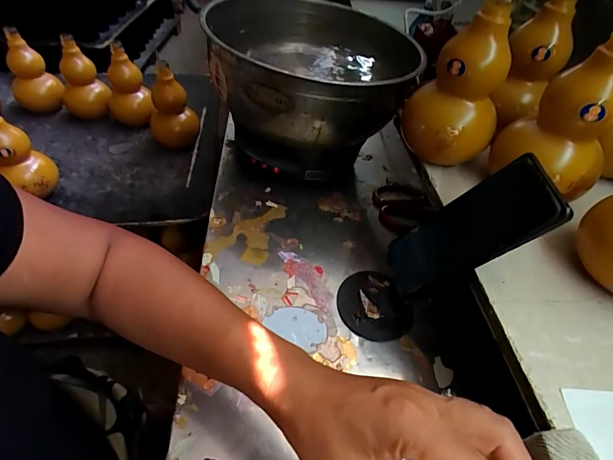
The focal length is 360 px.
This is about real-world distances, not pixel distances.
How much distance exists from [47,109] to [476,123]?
3.031ft

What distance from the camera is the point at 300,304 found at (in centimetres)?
43.0

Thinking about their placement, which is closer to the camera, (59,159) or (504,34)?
(504,34)

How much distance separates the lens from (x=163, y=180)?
0.723 metres

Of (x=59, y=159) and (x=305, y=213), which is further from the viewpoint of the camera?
(x=59, y=159)

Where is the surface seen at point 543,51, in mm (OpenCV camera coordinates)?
(255, -192, 392)

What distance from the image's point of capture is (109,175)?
721 millimetres

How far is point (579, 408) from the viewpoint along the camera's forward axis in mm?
252

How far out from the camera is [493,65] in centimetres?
35.4

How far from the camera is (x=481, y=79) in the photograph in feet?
1.183

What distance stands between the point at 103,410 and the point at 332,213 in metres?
0.372

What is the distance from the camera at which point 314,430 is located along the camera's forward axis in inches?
7.80

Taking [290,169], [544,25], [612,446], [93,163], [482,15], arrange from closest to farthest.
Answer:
[612,446], [482,15], [544,25], [290,169], [93,163]

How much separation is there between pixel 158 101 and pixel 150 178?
0.156 metres

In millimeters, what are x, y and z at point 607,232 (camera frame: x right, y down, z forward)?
(261, 2, 317)

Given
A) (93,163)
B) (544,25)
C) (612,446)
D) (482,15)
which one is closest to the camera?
(612,446)

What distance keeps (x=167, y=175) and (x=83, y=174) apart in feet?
0.523

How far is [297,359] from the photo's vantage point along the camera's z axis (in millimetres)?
238

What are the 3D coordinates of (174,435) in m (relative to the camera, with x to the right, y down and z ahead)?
(-0.117, 0.183, 0.324)

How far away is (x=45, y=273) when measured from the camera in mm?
256

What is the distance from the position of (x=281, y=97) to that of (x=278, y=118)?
0.042m

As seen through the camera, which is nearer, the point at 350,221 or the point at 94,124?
the point at 350,221

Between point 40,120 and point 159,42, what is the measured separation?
56.36 inches
